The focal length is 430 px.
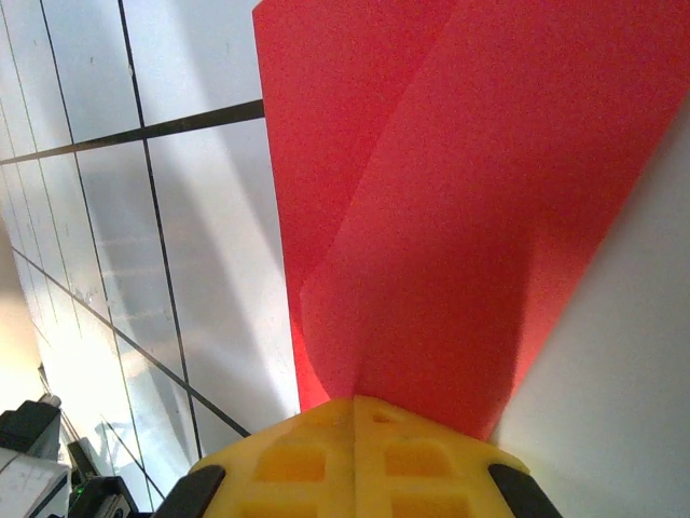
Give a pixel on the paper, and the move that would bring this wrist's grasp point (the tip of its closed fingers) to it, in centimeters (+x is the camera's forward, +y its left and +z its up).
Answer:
[453, 216], offset (-2.8, -1.5, 4.2)

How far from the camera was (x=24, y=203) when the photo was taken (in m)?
0.381

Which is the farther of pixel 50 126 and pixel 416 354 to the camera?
pixel 50 126

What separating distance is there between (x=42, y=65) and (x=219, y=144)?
18.8 centimetres

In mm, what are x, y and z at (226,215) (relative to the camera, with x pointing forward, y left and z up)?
(118, 33, 13)

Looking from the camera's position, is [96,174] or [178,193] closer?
[178,193]

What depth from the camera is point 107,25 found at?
5.88 inches

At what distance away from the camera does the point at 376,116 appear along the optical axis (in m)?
0.071

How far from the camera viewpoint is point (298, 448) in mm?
71

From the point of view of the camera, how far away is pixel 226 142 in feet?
0.360

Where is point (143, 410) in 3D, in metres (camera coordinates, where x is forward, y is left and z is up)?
(0.235, 0.111, -0.082)

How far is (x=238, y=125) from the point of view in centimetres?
10.4

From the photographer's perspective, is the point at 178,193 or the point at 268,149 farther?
the point at 178,193

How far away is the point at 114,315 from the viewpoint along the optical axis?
0.233 meters

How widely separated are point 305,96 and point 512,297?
0.052 meters

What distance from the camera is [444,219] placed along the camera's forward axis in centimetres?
6.6

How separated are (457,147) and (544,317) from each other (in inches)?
1.08

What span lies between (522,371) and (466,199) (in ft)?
0.091
